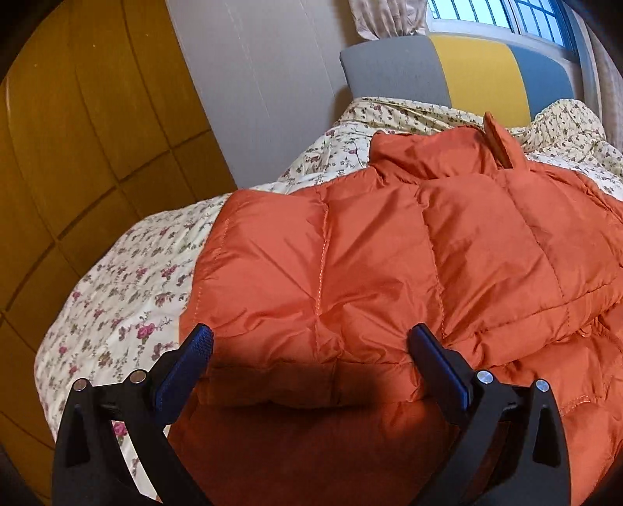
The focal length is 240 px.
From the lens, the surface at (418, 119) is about 684 millimeters away.
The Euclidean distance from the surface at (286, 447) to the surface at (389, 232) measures 128 millimeters.
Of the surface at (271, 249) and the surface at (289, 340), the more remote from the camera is the surface at (271, 249).
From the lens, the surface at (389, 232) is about 139 millimeters away.
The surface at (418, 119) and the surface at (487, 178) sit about 730 millimeters from each other.
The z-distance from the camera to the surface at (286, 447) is 83 millimeters.
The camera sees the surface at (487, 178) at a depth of 147 millimeters.
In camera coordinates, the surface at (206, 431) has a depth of 90 millimeters.
